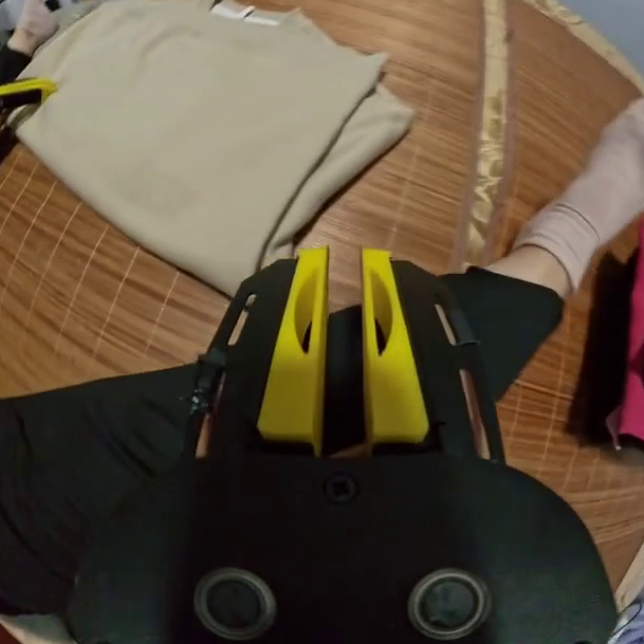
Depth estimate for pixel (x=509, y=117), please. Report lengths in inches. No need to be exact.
Looks like 17 inches.
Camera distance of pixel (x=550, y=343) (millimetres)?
About 412 millimetres from the camera.
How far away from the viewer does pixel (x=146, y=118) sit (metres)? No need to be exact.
Roughly 0.35 metres from the viewpoint.
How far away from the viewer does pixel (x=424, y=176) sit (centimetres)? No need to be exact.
That's 40 centimetres.
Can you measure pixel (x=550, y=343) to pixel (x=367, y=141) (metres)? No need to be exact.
~0.45 metres
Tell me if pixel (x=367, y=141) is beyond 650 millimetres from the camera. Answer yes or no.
no
